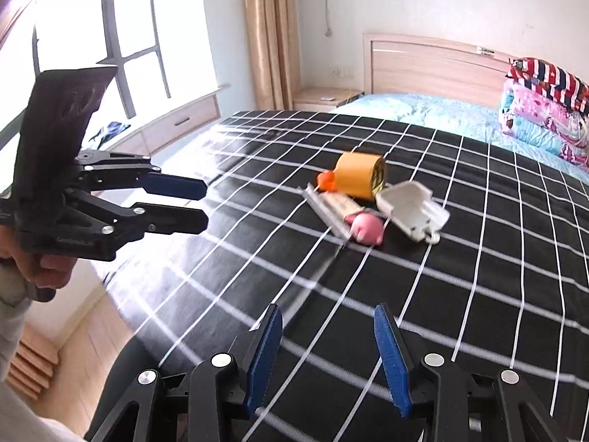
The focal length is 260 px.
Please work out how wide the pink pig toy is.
1.1 inches
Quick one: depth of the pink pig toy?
8.5 inches
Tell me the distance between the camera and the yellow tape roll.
9.6 inches
